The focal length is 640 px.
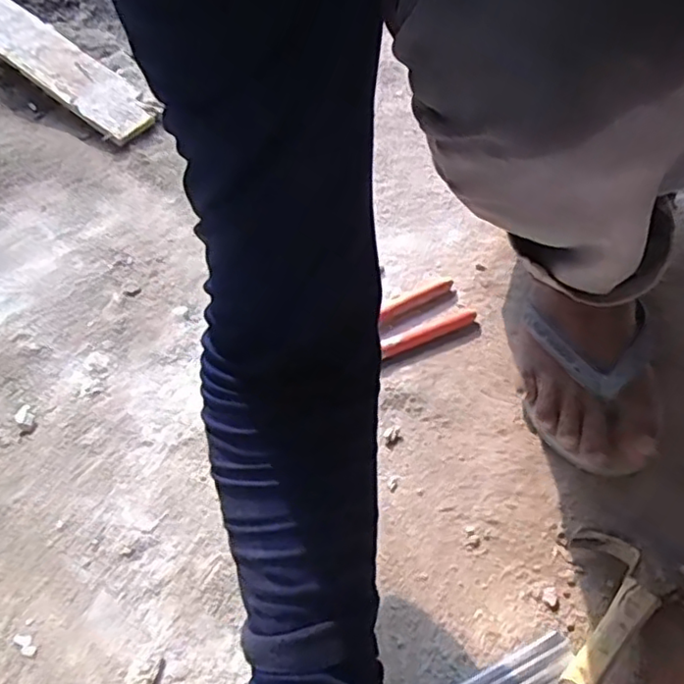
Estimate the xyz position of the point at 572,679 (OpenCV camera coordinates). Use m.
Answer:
(0.133, 0.195, 0.364)

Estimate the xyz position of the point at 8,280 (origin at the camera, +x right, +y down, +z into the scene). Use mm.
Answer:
(-326, -61, 651)

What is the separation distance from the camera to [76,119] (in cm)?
78.2

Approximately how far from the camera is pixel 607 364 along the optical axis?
0.475 m

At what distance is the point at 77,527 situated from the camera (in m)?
0.497

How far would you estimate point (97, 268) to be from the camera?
0.648m

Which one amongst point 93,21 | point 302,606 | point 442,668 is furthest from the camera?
point 93,21

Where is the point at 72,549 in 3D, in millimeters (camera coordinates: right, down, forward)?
(-198, 153, 488)

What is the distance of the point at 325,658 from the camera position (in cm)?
31.0

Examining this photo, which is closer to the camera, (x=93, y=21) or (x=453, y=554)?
(x=453, y=554)

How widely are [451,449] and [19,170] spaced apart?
56.5cm

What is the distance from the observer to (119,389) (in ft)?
1.860

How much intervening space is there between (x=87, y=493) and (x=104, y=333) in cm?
15.6

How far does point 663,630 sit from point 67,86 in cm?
78.6

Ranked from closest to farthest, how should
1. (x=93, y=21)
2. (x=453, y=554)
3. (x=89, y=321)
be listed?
(x=453, y=554), (x=89, y=321), (x=93, y=21)

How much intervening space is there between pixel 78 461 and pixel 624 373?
43.3 cm

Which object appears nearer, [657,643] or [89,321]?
[657,643]

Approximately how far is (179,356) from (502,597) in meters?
0.334

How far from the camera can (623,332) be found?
483 millimetres

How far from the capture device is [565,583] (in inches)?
17.27

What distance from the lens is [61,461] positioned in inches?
20.98

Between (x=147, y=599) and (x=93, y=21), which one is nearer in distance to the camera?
(x=147, y=599)

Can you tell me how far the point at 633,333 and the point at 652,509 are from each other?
0.440ft
